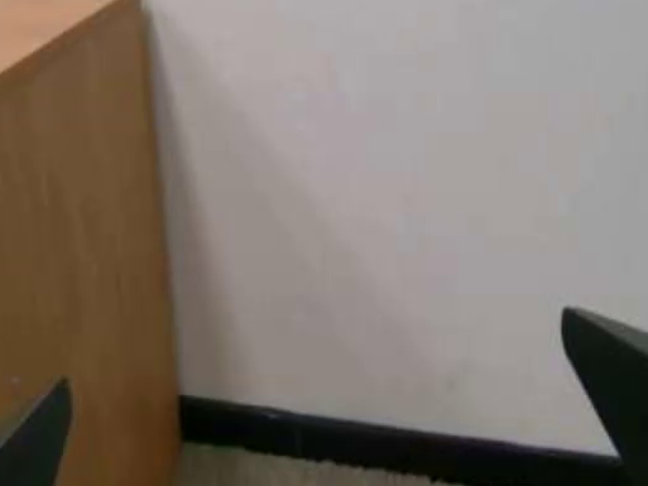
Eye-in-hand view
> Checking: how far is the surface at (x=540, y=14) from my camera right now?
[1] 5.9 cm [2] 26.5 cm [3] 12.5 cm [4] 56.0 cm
[4]
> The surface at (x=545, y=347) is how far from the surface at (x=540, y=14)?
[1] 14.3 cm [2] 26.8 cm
[2]
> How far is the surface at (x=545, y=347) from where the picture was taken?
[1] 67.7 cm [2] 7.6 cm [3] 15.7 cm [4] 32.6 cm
[1]
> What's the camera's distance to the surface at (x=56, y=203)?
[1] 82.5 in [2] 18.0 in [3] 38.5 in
[2]
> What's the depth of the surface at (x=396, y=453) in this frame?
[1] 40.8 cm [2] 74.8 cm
[2]
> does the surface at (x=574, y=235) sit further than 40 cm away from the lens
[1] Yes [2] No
[1]
